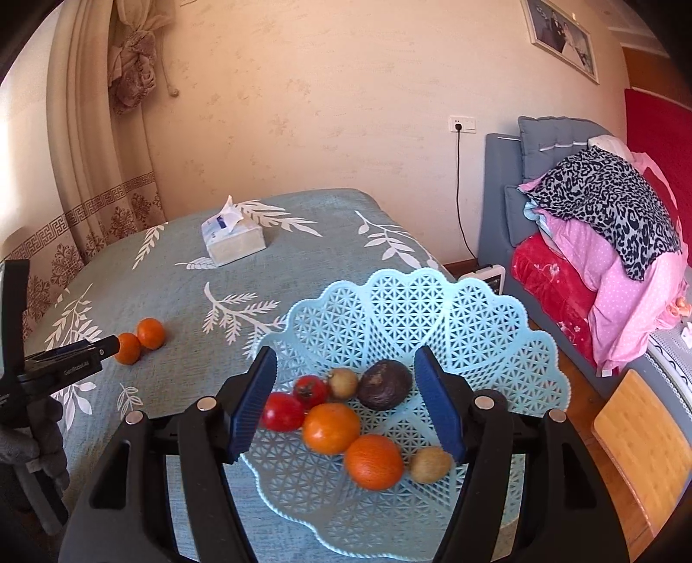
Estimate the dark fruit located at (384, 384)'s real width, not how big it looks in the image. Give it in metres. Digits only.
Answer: 0.041
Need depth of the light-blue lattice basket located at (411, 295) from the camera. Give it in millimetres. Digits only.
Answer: 232
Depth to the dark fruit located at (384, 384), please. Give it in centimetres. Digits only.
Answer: 17.5
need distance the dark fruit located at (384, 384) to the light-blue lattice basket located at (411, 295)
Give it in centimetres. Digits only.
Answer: 8.9
